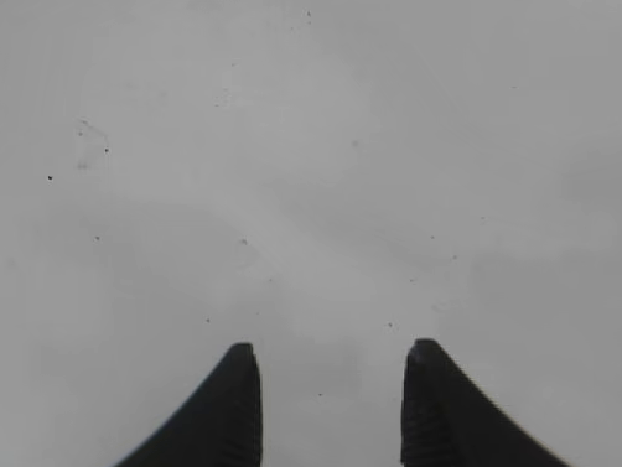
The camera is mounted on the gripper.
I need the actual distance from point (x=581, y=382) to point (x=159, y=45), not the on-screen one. Close to 25 cm.
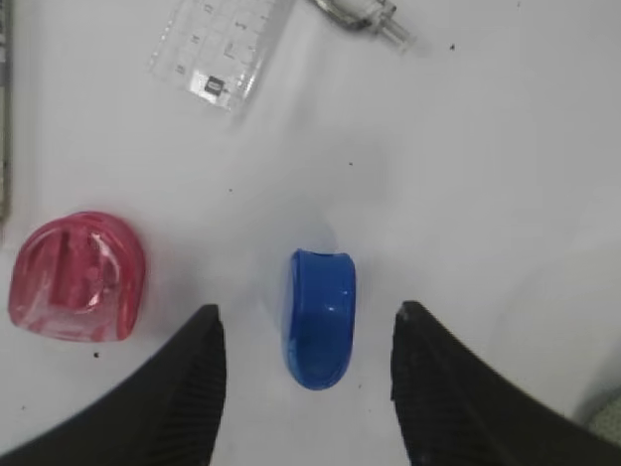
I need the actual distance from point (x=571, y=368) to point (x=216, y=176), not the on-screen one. Close to 15 cm.
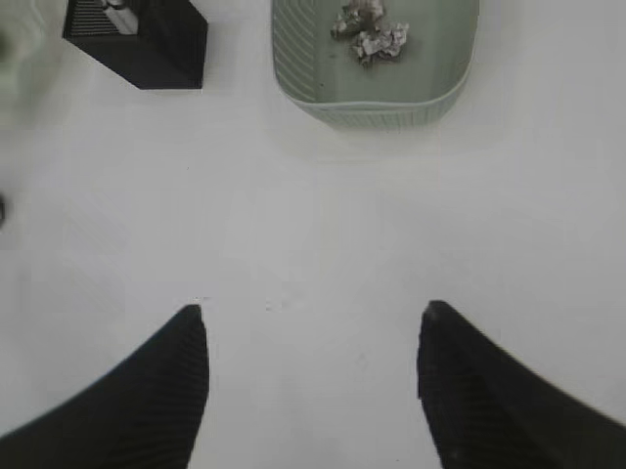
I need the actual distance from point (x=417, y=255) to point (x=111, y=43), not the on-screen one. Close to 32 cm.
